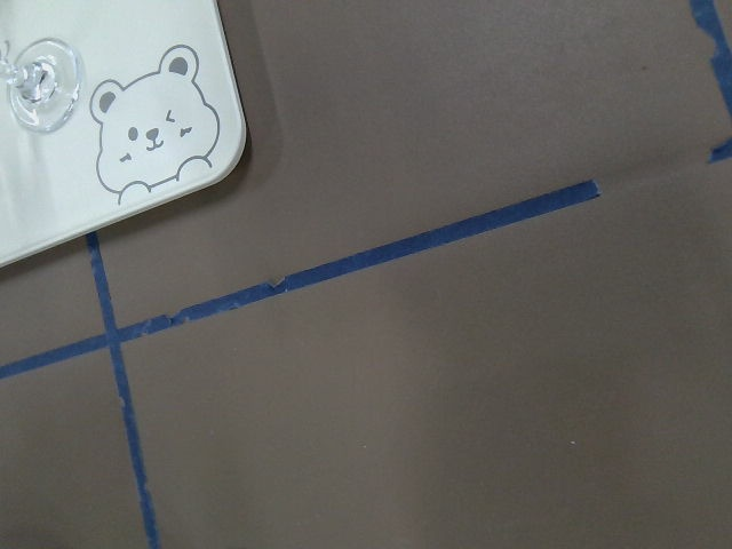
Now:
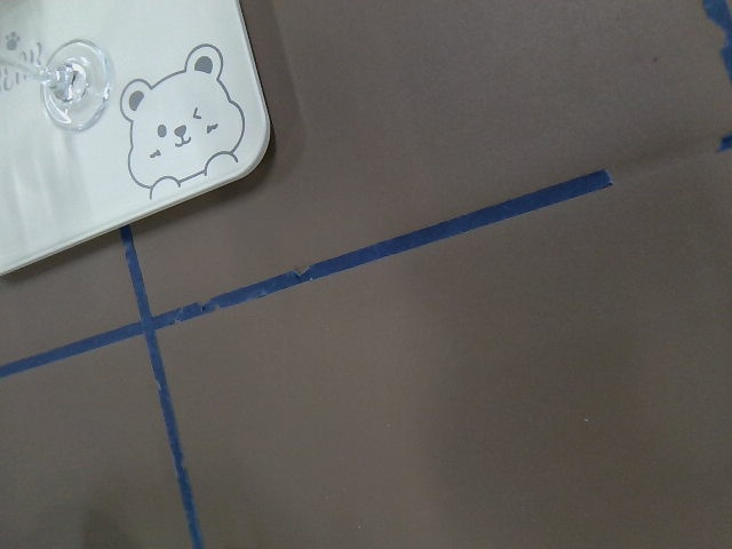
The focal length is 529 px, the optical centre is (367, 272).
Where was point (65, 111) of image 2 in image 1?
[33, 112]
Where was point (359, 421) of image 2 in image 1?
[335, 442]
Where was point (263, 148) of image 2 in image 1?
[238, 153]
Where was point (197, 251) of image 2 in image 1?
[167, 259]
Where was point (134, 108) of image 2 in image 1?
[104, 109]
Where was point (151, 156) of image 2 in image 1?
[121, 159]
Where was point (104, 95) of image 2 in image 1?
[73, 96]
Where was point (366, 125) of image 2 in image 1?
[346, 130]
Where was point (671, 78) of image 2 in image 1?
[661, 87]
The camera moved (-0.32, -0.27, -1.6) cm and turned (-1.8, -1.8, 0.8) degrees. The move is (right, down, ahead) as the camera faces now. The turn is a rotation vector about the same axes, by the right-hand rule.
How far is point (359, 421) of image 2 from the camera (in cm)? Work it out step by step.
Same point in image 1: (335, 442)
Lens distortion: small
Corrected for the turn = (335, 442) rotated by (1.8, 1.8, -0.8) degrees = (354, 424)
Parallax in x = 354 - 359 = -5 px, too small to triangulate
Depth by eye ≈ 33.6 cm
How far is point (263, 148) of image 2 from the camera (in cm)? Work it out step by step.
Same point in image 1: (238, 153)
Lens distortion: small
Corrected for the turn = (238, 153) rotated by (1.8, 1.8, -0.8) degrees = (253, 138)
Parallax in x = 253 - 263 = -10 px
Pixels from centre = 253 - 367 = -114 px
Depth = (focal length · move right - pixels from centre · move ahead) / parallax = (529 · (-0.32) - (-114) · (-1.6)) / (-10) = (-169.28 - 182.4) / (-10) = -351.68 / (-10) = 35.2 cm
